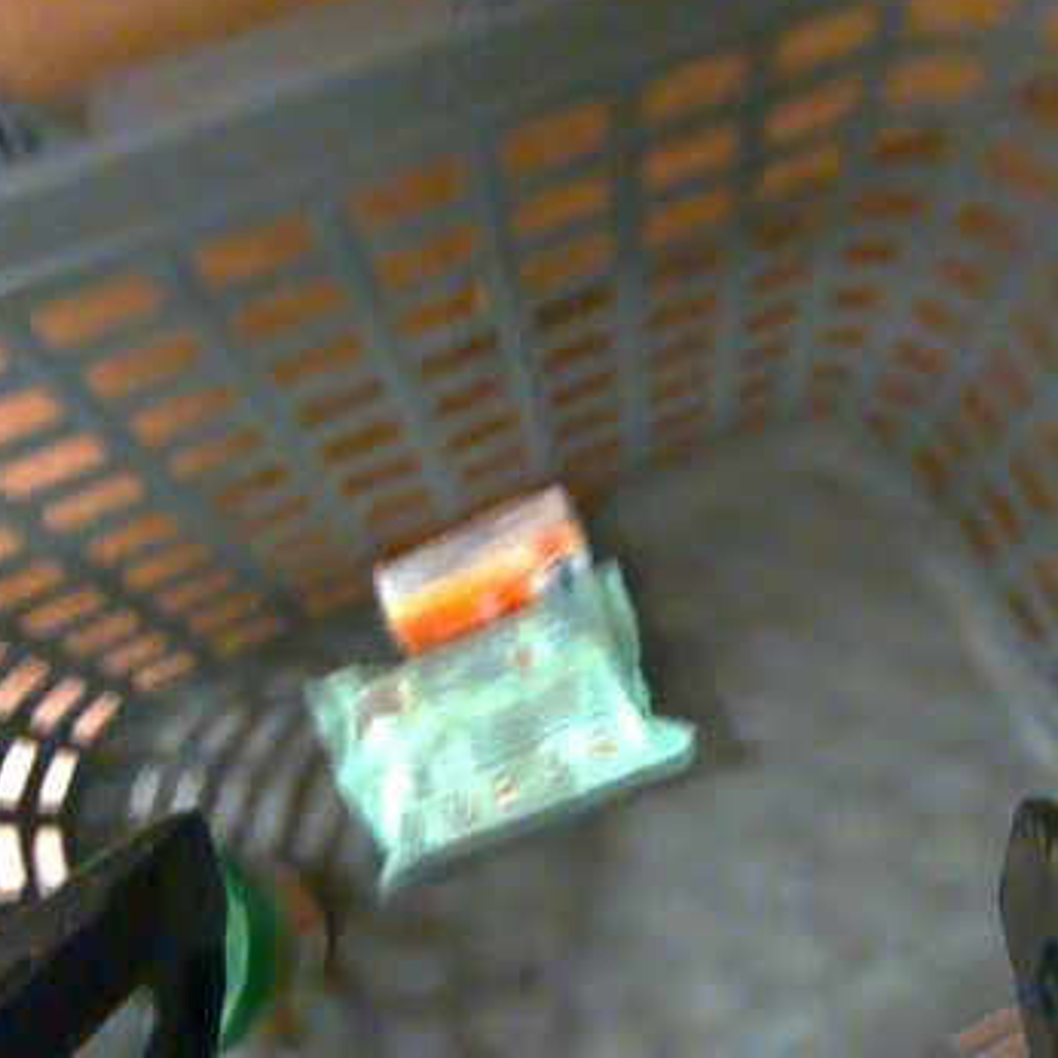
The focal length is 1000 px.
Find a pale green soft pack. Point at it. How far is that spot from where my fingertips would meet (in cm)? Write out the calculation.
Where the fingertips would meet: pixel (610, 860), depth ~ 9.5 cm
Pale green soft pack: pixel (484, 738), depth ~ 35.9 cm
Forward = object depth - fingertip depth = 35.9 - 9.5 = 26.4 cm
Right of the fingertips ~ -4.8 cm
Down from the fingertips ~ 4.9 cm
Total distance = sqrt(forward**2 + right**2 + down**2) = sqrt(26.4**2 + (-4.8)**2 + 4.9**2) = 27.3 cm
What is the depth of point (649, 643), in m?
0.392
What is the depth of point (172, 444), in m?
0.260
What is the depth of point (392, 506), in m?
0.332
